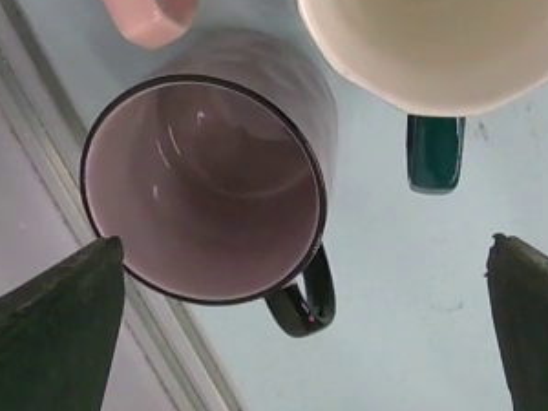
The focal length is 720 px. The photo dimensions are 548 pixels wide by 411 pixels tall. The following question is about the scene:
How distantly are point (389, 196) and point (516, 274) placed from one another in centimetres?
20.8

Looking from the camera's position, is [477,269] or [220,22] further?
[477,269]

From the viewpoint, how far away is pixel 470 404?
0.381 m

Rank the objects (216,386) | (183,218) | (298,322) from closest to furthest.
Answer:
(298,322), (183,218), (216,386)

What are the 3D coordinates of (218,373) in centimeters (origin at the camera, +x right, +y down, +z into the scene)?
(-3.1, 9.6, 41.7)

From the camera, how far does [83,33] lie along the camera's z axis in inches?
12.87

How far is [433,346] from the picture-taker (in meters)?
0.368

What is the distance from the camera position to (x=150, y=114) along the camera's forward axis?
291 mm

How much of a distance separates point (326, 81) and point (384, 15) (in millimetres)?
68

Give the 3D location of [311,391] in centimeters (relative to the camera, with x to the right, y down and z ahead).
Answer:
(2.1, 10.1, 39.4)

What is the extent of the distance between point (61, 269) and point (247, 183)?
213 mm

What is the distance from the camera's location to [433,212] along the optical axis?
1.096 feet

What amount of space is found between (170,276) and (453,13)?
0.145 meters

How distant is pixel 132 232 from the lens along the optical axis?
0.895 feet

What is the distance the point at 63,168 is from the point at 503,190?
228 millimetres

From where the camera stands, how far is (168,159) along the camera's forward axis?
31.5 centimetres

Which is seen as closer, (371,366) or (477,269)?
(477,269)

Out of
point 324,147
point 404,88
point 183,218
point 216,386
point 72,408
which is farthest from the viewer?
point 216,386

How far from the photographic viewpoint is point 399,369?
378 mm

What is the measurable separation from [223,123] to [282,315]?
0.324 ft

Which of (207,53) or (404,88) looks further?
(207,53)

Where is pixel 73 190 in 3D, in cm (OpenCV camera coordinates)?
(-10.9, -0.8, 39.6)

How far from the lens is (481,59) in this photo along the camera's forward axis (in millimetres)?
204
